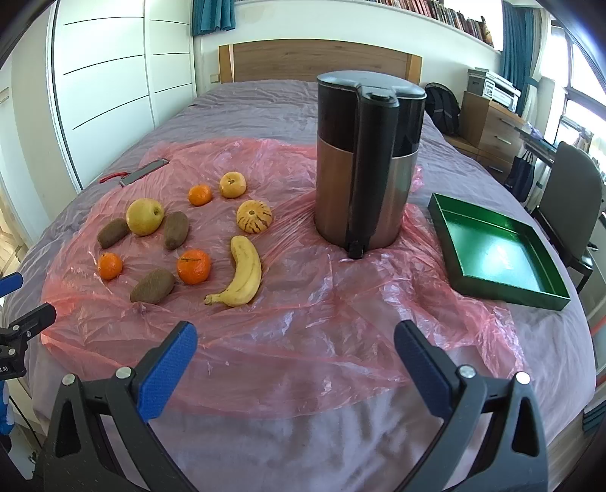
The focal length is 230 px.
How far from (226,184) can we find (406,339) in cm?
38.7

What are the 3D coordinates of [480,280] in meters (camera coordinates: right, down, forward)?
(0.232, 0.033, 0.224)

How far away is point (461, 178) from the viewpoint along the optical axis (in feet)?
1.649

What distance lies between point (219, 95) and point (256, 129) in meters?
0.815

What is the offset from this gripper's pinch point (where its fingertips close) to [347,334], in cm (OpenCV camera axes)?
(5.1, 4.3, 9.1)

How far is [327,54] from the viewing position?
1.194 metres

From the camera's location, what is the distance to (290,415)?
0.552 ft

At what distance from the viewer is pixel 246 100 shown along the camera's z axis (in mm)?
1106

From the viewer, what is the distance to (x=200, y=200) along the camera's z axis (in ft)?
1.274

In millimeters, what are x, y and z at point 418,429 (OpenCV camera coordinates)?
(117, 166, 151)

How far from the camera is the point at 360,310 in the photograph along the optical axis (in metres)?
0.234

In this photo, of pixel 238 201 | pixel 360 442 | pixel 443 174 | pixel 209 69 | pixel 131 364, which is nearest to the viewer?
pixel 360 442

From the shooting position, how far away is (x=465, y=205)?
0.362m

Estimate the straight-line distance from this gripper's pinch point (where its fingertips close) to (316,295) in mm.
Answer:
128

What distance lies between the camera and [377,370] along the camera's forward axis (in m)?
0.193

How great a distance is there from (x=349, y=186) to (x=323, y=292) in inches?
5.01

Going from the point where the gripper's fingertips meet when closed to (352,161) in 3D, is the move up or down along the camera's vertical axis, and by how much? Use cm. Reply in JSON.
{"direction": "up", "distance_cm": 13.8}

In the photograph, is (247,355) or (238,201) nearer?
(247,355)

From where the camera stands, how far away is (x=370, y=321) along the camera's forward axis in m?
0.224

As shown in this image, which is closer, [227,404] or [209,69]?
[227,404]

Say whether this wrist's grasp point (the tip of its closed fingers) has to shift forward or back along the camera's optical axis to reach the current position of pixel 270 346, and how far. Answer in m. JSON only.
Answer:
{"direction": "forward", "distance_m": 0.083}

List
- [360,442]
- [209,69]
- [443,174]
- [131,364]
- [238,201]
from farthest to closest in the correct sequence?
[209,69] → [443,174] → [238,201] → [131,364] → [360,442]

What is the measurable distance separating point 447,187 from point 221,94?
139.0cm

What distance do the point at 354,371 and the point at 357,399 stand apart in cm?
2.8

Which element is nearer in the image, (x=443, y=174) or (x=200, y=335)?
(x=200, y=335)

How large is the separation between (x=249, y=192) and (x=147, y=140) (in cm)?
70.5

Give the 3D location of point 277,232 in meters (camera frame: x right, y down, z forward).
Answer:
(-0.026, -0.032, 0.346)
